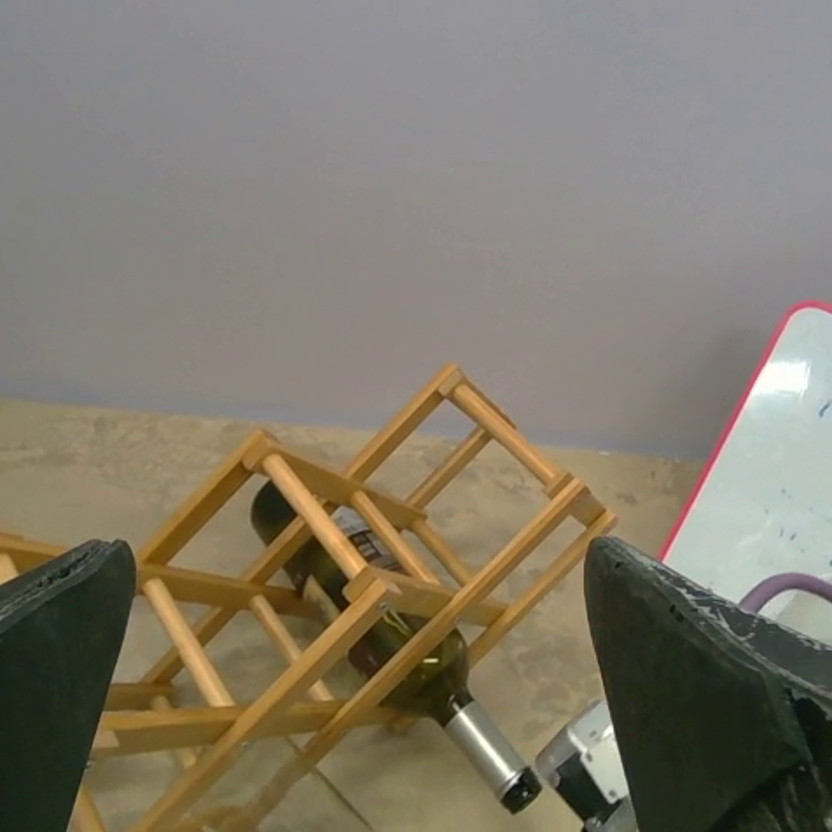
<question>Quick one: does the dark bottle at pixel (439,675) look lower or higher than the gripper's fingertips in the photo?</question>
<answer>lower</answer>
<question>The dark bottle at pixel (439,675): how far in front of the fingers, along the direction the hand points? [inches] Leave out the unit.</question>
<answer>5.4</answer>
